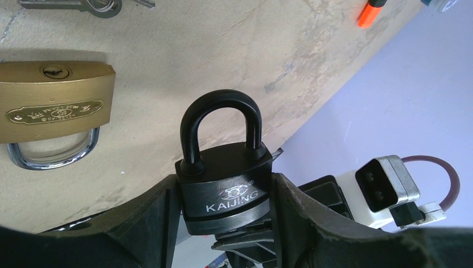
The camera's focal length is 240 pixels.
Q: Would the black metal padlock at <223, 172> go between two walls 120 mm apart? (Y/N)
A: Y
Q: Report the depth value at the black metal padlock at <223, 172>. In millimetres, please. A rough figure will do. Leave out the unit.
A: 123
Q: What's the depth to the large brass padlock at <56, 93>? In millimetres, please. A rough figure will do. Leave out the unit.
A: 137
